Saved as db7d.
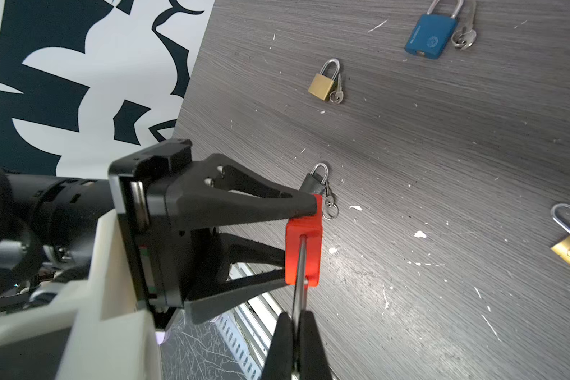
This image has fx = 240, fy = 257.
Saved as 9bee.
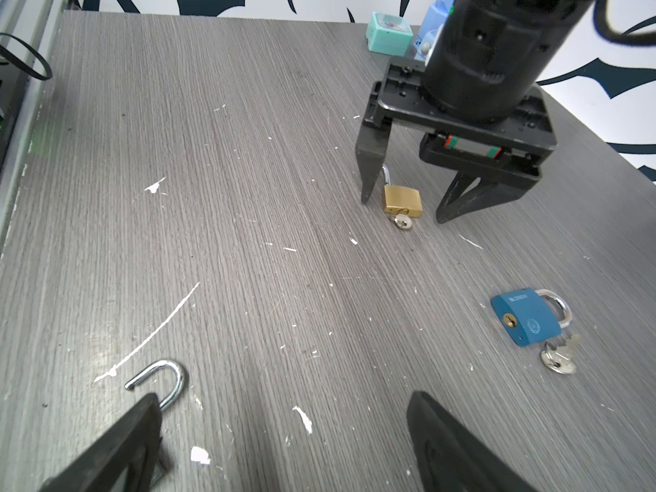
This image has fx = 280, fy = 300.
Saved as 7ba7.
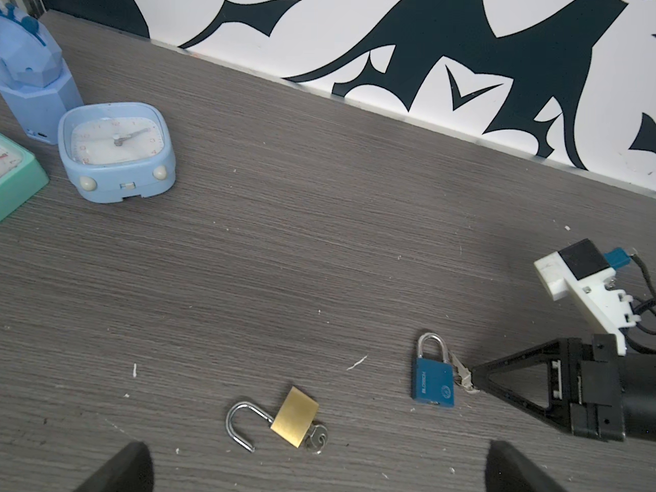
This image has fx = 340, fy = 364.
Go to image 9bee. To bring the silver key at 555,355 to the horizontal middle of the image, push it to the left.
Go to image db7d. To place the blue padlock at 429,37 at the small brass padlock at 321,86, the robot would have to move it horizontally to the left in the image.
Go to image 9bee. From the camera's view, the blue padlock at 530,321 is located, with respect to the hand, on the right.
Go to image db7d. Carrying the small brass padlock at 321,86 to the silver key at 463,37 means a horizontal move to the right in the frame.
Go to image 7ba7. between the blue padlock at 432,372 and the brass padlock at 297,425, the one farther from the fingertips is the blue padlock.
